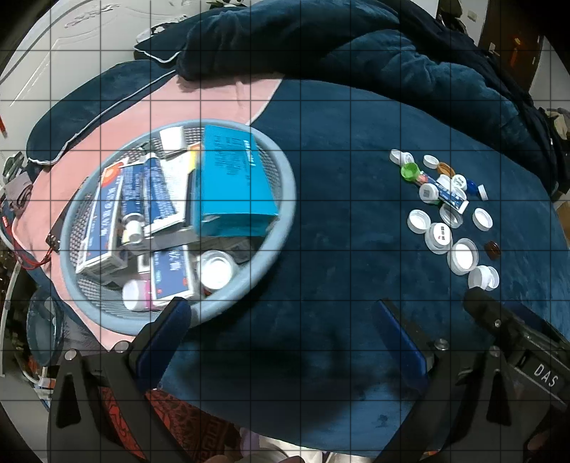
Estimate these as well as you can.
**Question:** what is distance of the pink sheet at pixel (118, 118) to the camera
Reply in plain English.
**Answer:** 0.421m from the camera.

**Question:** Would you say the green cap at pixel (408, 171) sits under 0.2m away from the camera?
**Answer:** no

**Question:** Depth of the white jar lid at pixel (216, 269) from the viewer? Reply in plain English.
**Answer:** Looks like 0.164m.

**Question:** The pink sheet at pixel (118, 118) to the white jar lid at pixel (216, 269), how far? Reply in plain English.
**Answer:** Estimated: 0.618m.

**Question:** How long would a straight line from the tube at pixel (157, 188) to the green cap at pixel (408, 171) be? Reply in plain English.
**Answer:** It's about 0.329m.

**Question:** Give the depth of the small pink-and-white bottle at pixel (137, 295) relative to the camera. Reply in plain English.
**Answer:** Maybe 0.162m.

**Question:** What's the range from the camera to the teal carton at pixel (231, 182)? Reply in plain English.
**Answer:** Depth: 0.160m.

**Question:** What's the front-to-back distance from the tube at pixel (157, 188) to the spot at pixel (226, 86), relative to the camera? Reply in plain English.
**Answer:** That's about 0.351m.

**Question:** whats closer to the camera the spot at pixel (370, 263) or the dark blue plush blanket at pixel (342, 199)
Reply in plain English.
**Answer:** The closer one is the spot at pixel (370, 263).

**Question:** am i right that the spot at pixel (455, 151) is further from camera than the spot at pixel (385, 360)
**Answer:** yes

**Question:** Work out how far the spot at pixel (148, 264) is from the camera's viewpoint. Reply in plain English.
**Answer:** It's 0.179m away.

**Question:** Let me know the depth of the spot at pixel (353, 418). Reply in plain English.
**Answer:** Its depth is about 0.138m.

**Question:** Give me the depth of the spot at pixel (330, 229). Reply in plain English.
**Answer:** Its depth is about 0.245m.

